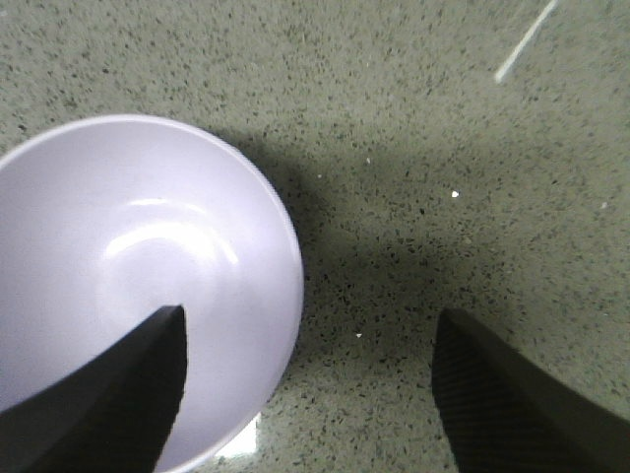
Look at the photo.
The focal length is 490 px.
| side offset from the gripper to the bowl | Left by 8.3 cm. |
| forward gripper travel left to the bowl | 11.3 cm. |
